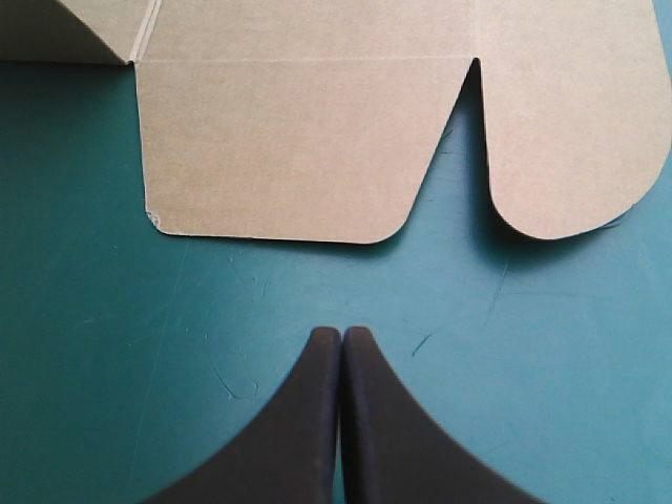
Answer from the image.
Q1. With depth held fixed, what translation aligns the gripper with the box at (285, 147)?
A1. Left 2.7 centimetres / up 1.9 centimetres

Q2. How far in front of the tool tip does the box at (285, 147) sit along the gripper's axis, ignoring sideways offset?
A2. 15.2 centimetres

